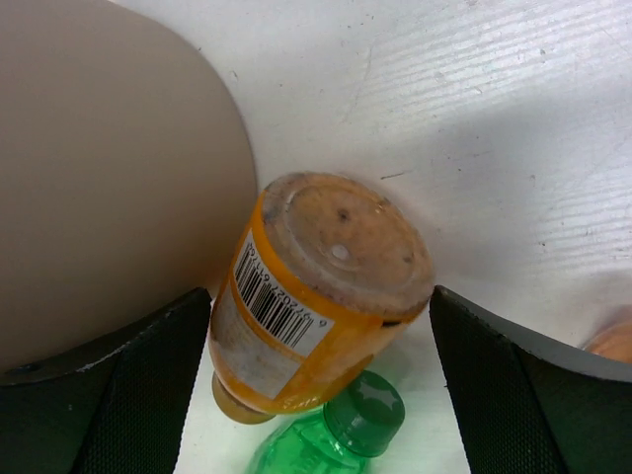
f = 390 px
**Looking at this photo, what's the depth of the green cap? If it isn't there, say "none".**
about 15.4 centimeters

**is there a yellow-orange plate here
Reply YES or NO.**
NO

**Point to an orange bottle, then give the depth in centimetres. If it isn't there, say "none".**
[316, 296], 10.4 centimeters

